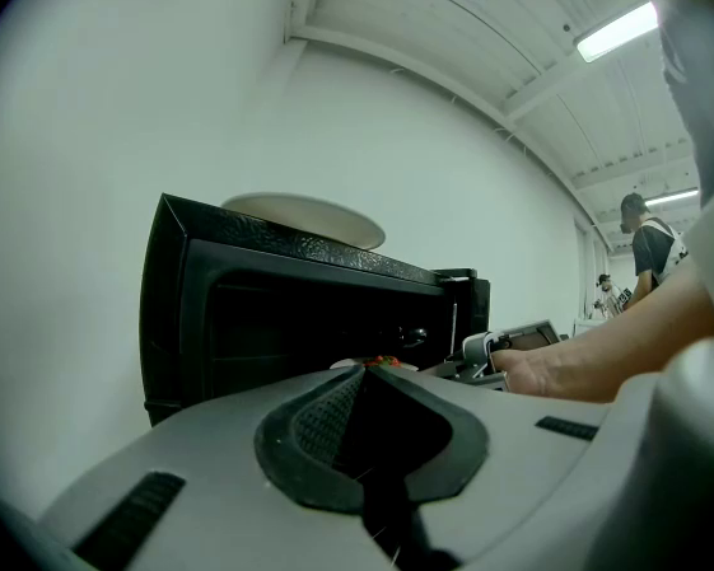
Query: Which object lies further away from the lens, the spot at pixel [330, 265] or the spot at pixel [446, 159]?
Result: The spot at pixel [446, 159].
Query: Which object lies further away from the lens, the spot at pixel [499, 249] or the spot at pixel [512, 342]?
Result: The spot at pixel [499, 249].
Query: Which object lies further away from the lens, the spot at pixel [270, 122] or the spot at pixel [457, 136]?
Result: The spot at pixel [457, 136].
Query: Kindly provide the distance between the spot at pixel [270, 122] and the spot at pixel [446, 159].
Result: 111.6 centimeters.
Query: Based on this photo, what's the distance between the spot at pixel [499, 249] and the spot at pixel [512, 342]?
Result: 141.7 centimeters.
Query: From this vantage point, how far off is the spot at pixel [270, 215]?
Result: 11.7 centimeters.
